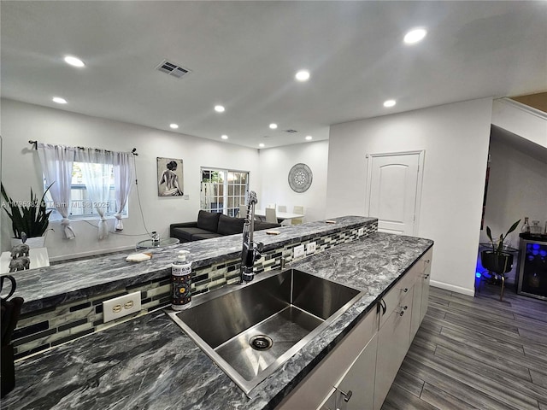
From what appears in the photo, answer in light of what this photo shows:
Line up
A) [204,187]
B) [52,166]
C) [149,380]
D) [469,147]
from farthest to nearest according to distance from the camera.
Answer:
[204,187] > [52,166] > [469,147] > [149,380]

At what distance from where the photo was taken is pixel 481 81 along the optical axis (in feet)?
8.16

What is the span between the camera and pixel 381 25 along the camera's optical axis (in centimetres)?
172

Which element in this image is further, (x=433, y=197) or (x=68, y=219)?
(x=68, y=219)

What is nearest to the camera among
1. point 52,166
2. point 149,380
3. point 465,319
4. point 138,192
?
point 149,380

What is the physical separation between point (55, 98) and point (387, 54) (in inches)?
183

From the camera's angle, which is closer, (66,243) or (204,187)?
(66,243)

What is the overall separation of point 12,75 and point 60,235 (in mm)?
2612

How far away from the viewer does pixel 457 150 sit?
3086mm

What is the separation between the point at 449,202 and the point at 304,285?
303cm

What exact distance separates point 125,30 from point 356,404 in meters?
3.02

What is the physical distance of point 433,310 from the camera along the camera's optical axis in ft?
8.56

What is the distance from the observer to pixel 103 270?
0.85m

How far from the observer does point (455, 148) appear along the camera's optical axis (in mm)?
3098

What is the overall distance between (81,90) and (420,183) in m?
5.13

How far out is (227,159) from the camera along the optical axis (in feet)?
21.7

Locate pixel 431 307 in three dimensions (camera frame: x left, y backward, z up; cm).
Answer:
(-194, -269, -126)

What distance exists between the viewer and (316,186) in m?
6.08

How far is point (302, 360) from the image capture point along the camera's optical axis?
0.67m

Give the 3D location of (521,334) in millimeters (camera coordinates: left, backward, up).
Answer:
(-2458, -2164, -1282)

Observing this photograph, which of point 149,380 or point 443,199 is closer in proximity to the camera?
point 149,380

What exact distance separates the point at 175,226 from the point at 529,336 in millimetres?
5857

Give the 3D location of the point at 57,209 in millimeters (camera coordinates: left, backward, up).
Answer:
(3867, -3916, -84)
